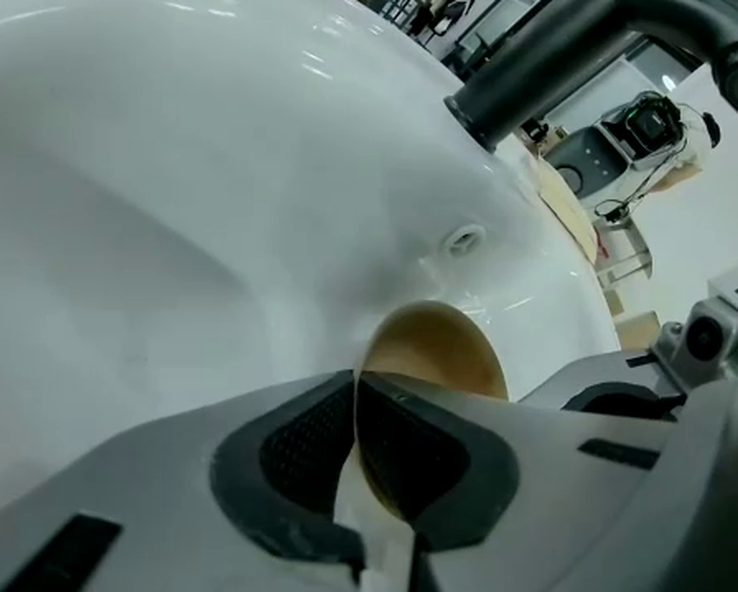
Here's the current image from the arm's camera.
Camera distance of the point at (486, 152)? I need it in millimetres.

125 mm

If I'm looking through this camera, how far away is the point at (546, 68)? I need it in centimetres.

7.7 cm

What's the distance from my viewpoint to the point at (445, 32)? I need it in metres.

2.677 m

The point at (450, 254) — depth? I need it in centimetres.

14.2 cm

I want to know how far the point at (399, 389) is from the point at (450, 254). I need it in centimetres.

8.4 cm

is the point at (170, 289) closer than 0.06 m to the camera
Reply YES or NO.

NO

